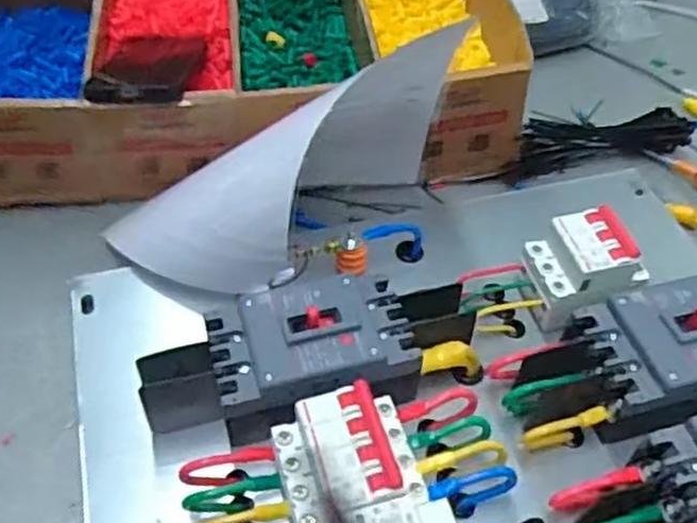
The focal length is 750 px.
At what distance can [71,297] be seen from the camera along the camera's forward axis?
57.8 centimetres

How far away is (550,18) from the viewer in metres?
0.893

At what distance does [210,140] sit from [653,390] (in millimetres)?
395

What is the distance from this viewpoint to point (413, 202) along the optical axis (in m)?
0.682

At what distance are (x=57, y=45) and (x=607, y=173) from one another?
1.917ft

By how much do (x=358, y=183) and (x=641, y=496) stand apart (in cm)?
35.5

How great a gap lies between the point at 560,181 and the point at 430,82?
0.597 feet

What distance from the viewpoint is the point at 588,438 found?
20.10 inches

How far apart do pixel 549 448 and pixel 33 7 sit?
705 mm

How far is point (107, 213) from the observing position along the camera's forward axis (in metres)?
0.657

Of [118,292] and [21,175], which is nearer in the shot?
[118,292]

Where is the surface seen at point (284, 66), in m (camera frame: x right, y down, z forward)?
(-0.066, -0.200, 0.757)

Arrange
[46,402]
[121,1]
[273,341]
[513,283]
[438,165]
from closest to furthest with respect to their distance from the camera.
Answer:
1. [273,341]
2. [46,402]
3. [513,283]
4. [438,165]
5. [121,1]

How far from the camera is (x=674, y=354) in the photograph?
1.581 feet

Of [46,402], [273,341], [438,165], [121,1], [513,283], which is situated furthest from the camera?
[121,1]

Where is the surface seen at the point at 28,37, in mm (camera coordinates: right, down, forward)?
(-345, -241, 787)

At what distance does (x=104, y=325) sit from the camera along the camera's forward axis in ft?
1.832

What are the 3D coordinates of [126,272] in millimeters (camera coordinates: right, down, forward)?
(-178, 9, 597)

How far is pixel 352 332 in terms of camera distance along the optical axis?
48.0cm

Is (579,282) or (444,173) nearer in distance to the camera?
(579,282)

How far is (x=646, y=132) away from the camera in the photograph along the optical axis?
2.446 ft

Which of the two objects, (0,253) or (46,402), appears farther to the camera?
(0,253)
